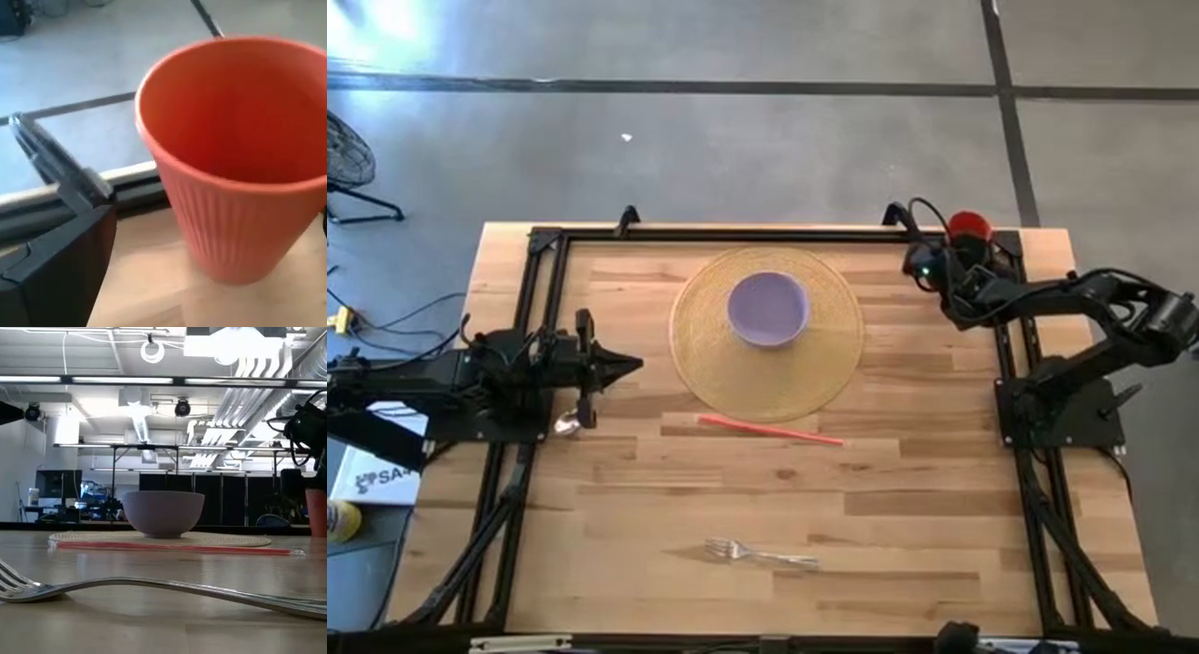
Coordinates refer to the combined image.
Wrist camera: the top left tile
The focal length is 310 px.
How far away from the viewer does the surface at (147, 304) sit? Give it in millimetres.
165 millimetres
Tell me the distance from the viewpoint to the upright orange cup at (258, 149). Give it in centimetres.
14.8 centimetres
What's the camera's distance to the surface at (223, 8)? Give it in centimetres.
236.3 centimetres
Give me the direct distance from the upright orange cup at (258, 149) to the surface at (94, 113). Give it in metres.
1.562 metres
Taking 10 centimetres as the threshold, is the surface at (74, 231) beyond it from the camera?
No
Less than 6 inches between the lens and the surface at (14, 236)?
No
